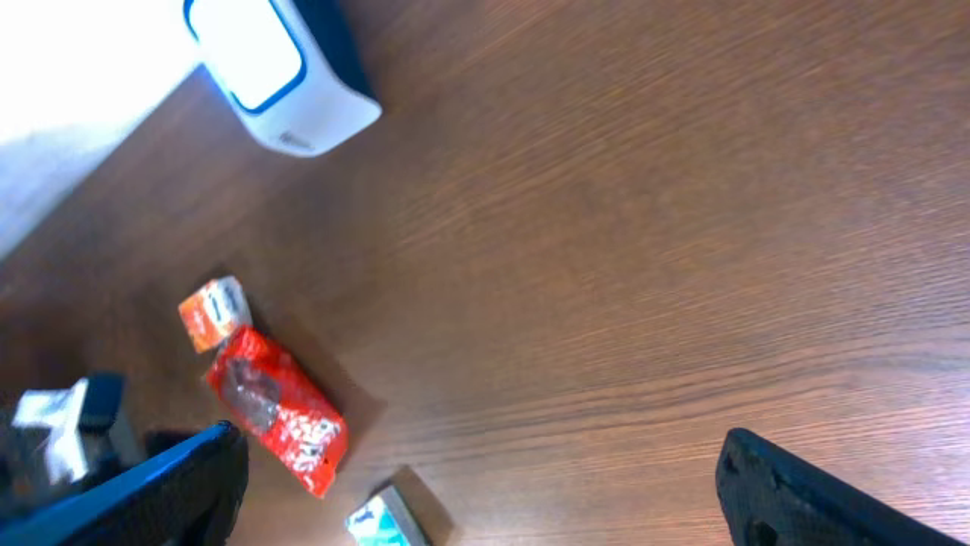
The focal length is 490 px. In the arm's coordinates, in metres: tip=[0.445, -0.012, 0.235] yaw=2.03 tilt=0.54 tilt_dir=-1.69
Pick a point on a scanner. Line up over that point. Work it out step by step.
Scanner: pixel (281, 62)
Where the gripper would land: (653, 278)
Gap right in the image ≈ -0.237 m
Gap up in the image ≈ 0.139 m
Image right, in the arm's axes = (cos(yaw), sin(yaw)) = (cos(2.03), sin(2.03)) = (-0.443, 0.896)
Image up, in the arm's axes = (-sin(yaw), cos(yaw)) = (-0.896, -0.443)
Move = gap right * image right + gap up * image up = -0.237 * (-0.443, 0.896) + 0.139 * (-0.896, -0.443) = (-0.020, -0.274) m
Goal = tip + move = (0.445, -0.012) + (-0.020, -0.274) = (0.425, -0.286) m
Distance to move = sqrt((-0.020)^2 + (-0.274)^2) = 0.275 m
Lined up already (within 0.02 m)? 0.275 >= 0.02, so no
